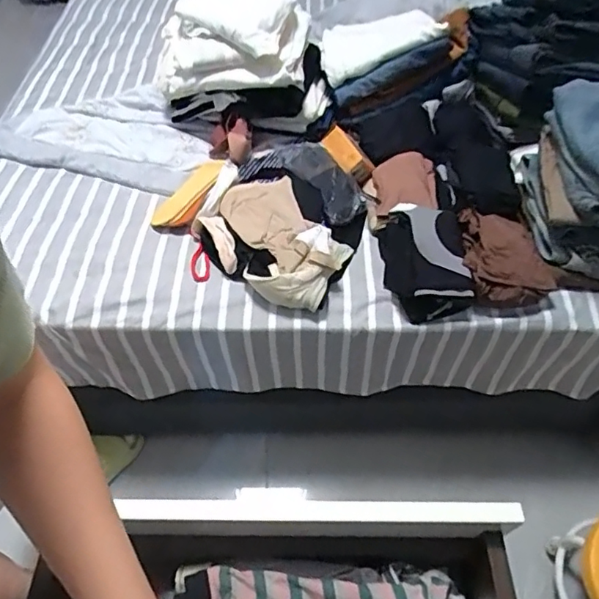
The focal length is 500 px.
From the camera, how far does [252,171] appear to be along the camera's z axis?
1.12m

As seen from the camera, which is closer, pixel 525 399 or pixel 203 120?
pixel 525 399

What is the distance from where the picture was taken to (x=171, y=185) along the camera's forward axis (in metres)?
1.08

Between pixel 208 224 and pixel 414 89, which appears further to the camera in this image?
pixel 414 89

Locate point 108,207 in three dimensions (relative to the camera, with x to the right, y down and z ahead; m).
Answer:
(-0.405, -0.195, 1.058)

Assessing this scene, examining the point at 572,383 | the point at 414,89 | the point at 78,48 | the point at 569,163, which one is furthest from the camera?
the point at 78,48

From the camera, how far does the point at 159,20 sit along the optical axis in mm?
1580

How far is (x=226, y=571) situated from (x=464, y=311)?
1.901ft

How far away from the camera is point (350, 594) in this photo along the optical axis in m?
0.47

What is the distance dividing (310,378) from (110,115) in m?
0.80

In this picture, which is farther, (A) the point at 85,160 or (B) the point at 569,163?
(A) the point at 85,160

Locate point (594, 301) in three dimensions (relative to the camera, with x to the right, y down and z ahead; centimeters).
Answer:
(52.7, 0.4, 91.2)

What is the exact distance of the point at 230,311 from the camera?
0.89m

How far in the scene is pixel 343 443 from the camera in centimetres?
113.8

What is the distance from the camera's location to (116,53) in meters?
1.45

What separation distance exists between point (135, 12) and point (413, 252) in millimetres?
1313

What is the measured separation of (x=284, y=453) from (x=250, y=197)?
23.15 inches

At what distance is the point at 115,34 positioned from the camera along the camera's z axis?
1.53 m

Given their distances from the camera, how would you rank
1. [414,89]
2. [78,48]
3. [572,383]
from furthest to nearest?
[78,48], [414,89], [572,383]

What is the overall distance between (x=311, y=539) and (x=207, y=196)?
2.269 feet

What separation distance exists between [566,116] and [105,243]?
90.2cm

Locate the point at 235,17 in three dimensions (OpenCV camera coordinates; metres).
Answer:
(-0.135, -0.597, 1.066)

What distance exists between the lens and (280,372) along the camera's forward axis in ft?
3.27
